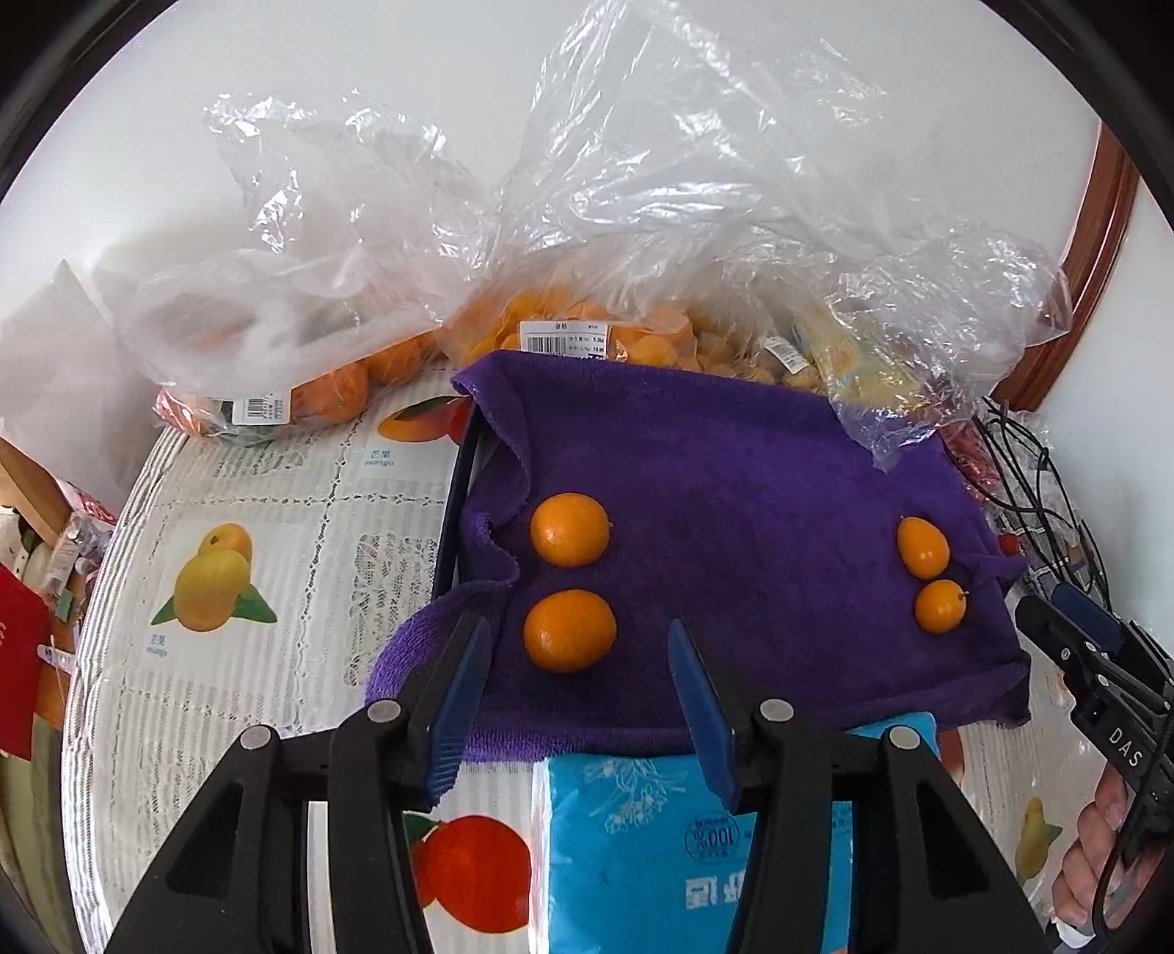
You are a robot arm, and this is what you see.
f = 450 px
the orange at 569,630 width across = 36mm
farther target (the purple towel at 756,525, the orange at 569,630) = The purple towel
the pale yellow fruit at 230,534 vs the blue tissue pack at 642,856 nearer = The blue tissue pack
